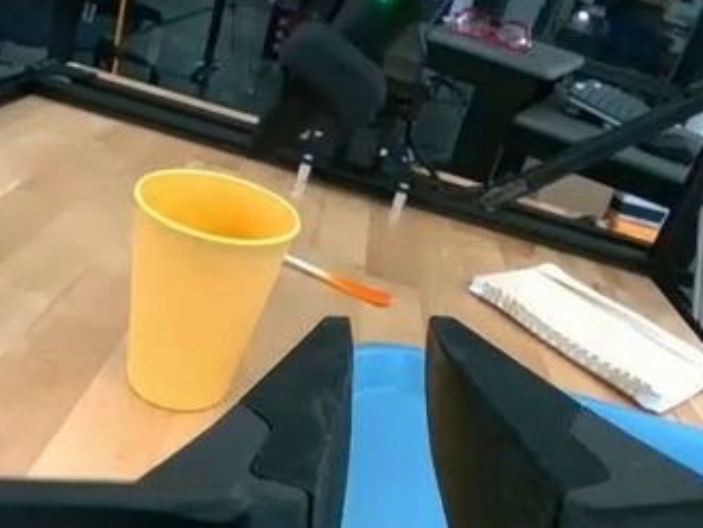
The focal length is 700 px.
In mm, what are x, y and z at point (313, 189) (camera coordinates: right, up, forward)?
(-43, 84, 784)

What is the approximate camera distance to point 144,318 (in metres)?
0.353

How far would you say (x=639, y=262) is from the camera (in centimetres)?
85.6

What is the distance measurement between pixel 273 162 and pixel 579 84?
0.987 meters

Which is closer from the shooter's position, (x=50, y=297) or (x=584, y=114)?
(x=50, y=297)

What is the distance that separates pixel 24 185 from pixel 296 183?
0.295 m

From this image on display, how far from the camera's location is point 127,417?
1.237 feet

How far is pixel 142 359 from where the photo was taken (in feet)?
1.213

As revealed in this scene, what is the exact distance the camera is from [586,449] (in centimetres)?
6.7

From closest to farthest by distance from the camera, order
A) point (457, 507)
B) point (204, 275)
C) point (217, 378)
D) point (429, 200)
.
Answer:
point (457, 507)
point (204, 275)
point (217, 378)
point (429, 200)

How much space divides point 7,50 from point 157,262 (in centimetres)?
316.5

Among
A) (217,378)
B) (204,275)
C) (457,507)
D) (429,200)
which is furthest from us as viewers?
(429,200)

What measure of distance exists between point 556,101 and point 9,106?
1.049 meters

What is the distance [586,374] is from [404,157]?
31.5 cm

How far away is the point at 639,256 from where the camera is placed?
2.814 ft

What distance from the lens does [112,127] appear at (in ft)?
2.529

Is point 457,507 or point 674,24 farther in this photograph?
point 674,24

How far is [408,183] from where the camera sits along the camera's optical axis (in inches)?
31.83

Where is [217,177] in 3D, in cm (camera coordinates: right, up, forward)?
(-7.2, 4.7, 36.7)

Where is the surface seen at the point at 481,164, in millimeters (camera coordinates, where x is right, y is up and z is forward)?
(247, 192, 1334)

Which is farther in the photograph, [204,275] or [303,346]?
[204,275]

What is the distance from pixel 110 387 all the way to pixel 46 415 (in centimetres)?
4.1

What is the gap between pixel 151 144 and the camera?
0.755m
